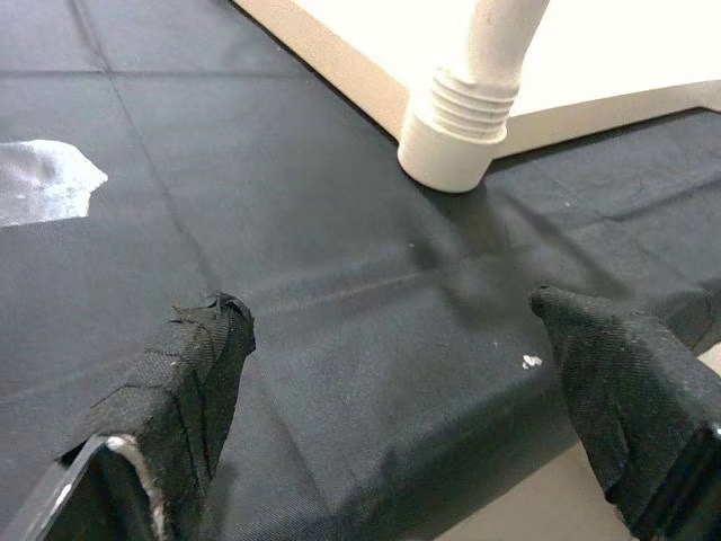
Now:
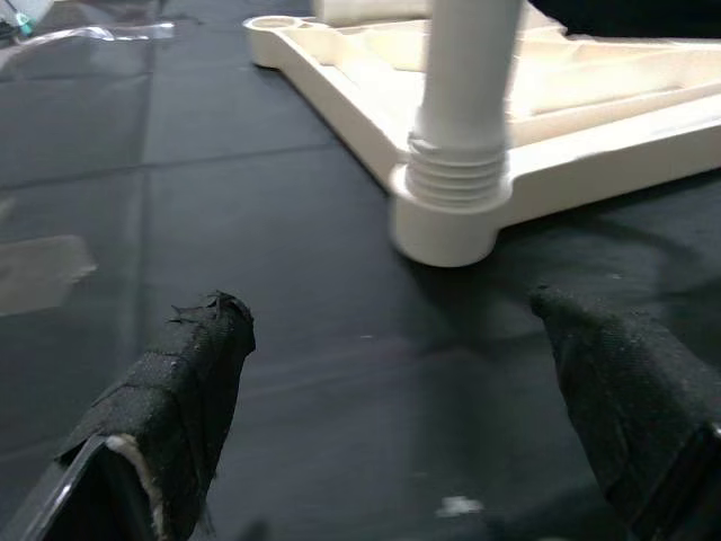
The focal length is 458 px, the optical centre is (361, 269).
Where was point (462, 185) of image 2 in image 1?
[484, 118]
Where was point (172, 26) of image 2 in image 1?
out of view
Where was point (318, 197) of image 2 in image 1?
[310, 121]
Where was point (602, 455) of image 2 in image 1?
on the gripper
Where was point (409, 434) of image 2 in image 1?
[472, 319]
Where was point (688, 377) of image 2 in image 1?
on the gripper
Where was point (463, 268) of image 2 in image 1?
[461, 193]
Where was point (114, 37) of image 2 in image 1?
out of view
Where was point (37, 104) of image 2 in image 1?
out of view
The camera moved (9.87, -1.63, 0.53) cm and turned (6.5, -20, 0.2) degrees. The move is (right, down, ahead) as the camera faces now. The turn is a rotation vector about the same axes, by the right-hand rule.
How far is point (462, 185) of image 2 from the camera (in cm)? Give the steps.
In image 1: (484, 118)
Lens distortion: small
Corrected for the turn = (484, 118) rotated by (-6.5, 20, -0.2) degrees = (673, 153)
Parallax in x = 673 - 462 = 211 px
Pixels from centre = 673 - 361 = 312 px
Depth = (focal length · move right - pixels from centre · move ahead) / parallax = (458 · 9.87 - 312 · 0.53) / 211 = (4520.46 - 165.36) / 211 = 4355.1 / 211 = 20.6 cm
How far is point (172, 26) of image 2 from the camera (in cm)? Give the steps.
In image 1: out of view, so can't triangulate
Estimated depth ≈ 63.4 cm
